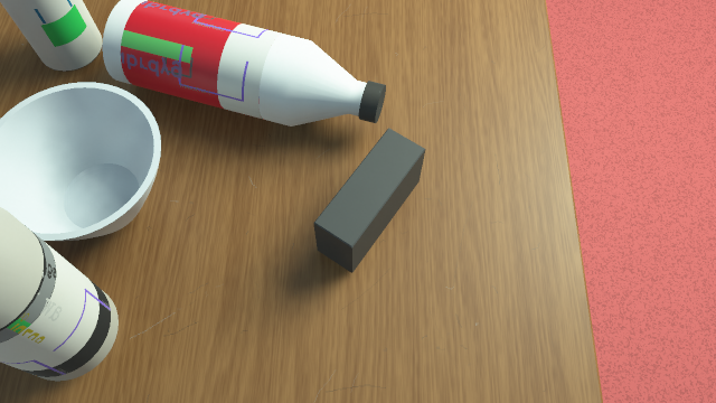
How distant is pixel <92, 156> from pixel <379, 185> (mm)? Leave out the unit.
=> 227
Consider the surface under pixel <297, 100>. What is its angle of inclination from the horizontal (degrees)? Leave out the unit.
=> 62
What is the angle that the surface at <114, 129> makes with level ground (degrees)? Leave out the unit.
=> 64
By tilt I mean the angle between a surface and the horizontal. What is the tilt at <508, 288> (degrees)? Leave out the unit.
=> 0
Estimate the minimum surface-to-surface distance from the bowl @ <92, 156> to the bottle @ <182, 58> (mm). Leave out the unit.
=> 34
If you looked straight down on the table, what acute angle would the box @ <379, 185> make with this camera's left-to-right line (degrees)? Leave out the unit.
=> 55
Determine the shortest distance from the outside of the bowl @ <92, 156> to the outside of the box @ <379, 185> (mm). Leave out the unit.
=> 110
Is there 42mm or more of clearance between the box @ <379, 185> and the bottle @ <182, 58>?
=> No.
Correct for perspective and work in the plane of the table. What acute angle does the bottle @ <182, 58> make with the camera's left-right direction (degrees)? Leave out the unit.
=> 17
